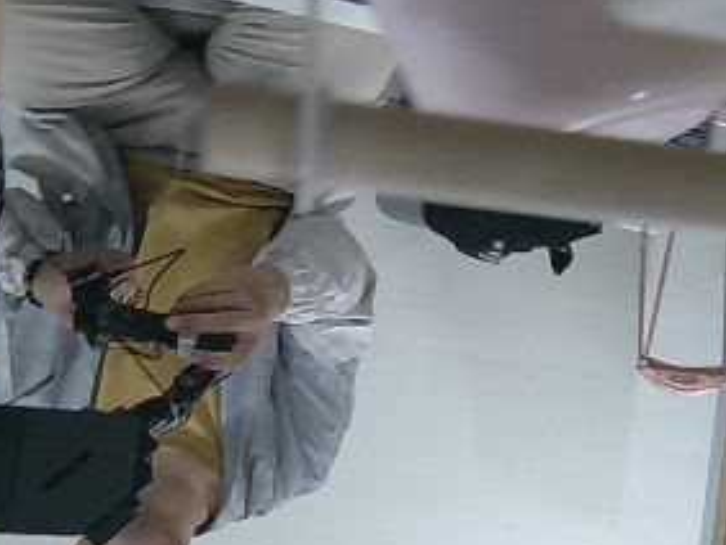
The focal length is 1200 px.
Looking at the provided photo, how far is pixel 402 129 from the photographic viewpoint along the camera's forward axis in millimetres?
176

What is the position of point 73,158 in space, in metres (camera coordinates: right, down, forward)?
(-0.354, -0.139, 1.520)

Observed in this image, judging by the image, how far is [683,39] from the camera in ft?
0.636

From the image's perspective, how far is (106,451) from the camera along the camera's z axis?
112.4 centimetres

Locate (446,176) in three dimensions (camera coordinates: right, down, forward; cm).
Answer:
(1.2, -1.4, 17.7)

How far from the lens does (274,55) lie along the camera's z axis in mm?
1465

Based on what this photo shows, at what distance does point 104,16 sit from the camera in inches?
58.96

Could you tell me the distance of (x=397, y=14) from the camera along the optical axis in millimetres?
217

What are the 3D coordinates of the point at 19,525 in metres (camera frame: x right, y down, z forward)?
(-0.303, 0.225, 1.074)

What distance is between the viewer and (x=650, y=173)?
179 mm

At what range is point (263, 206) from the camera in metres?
1.586

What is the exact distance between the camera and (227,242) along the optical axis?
156.9 cm
